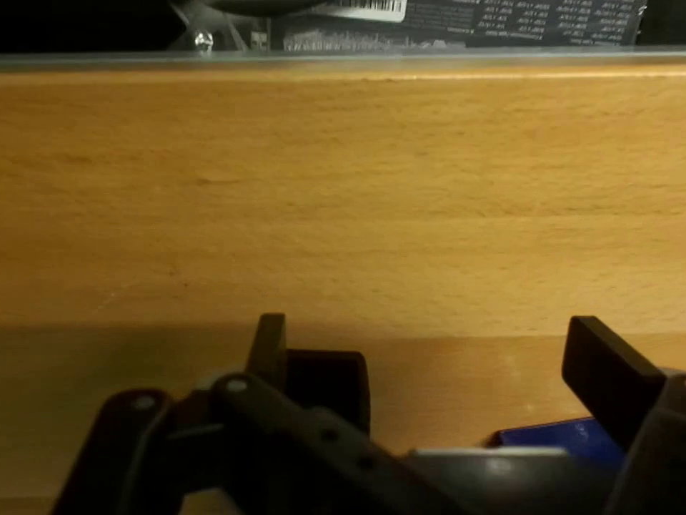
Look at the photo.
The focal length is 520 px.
the worktop at (327,201) camera distance (millimeters) = 206
camera proximity the spot at (485,92) vs the black block at (332,386) = spot at (485,92)
the spot at (485,92) / the black block at (332,386) distance (millimeters) = 133
the spot at (399,434) z distance from camera (millimeters) = 263
the spot at (231,146) distance to camera (millimeters) = 195
the spot at (304,228) camera distance (millimeters) = 210
